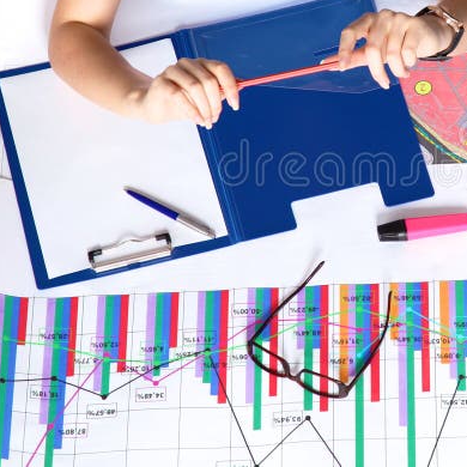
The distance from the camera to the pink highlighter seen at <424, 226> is 151 centimeters.
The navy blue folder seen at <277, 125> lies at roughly 156 centimeters from the camera.
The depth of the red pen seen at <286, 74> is 145 centimeters.
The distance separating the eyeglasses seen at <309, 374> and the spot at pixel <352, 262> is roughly 13 centimeters.
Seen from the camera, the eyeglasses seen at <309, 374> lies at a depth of 146 centimeters.
